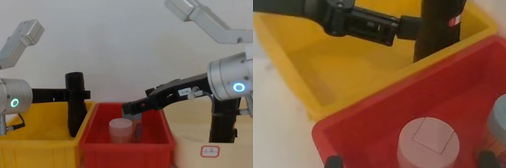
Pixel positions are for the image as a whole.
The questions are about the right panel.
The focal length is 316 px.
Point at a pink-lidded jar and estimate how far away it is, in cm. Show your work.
Location: (428, 156)
Edge pixels: (397, 157), (454, 164)
Span in the image = √((454 - 397)² + (164 - 157)²) = 57 px
Real span ≈ 4.5 cm
Depth = focal length × real span / span in the image = 316 × 4.5 / 57 = 24.9 cm
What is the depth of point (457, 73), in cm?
35.2
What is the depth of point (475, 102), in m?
0.383
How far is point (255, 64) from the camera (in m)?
0.402
